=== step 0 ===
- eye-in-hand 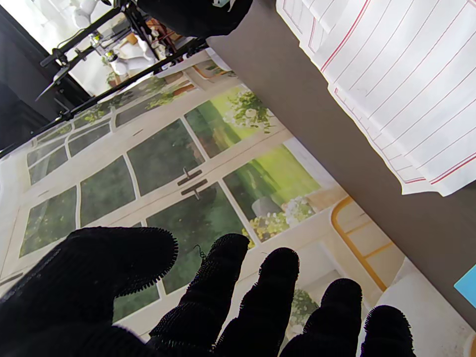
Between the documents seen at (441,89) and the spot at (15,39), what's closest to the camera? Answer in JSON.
{"estimate": "documents seen at (441,89)"}
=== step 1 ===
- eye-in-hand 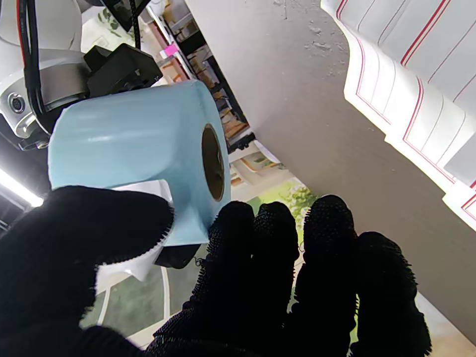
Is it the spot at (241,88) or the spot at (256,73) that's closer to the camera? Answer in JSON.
{"estimate": "spot at (256,73)"}
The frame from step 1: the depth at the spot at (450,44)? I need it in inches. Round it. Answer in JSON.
{"estimate_in": 6}
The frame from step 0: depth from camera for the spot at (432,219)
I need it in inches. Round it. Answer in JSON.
{"estimate_in": 13}
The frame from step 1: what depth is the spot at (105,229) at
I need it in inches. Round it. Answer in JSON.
{"estimate_in": 3}
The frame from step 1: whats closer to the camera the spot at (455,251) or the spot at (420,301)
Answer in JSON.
{"estimate": "spot at (455,251)"}
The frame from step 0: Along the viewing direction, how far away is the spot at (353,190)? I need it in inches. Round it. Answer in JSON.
{"estimate_in": 21}
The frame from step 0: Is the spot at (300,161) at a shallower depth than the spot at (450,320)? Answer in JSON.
{"estimate": false}
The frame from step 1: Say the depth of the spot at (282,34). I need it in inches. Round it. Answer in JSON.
{"estimate_in": 14}
